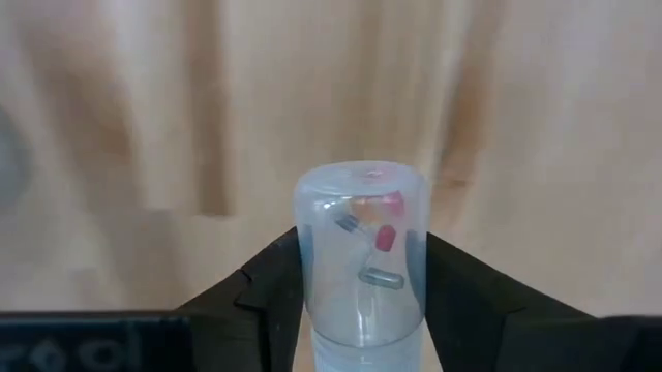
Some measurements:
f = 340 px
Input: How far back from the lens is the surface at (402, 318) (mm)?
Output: 90 mm from the camera.
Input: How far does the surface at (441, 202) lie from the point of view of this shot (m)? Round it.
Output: That's 0.14 m.
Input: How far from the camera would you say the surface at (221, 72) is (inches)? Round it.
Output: 5 in, roughly.
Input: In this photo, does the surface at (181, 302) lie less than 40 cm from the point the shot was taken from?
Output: Yes
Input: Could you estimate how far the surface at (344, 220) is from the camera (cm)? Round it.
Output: Around 8 cm.
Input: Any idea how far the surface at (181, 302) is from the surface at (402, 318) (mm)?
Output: Best guess: 142 mm.
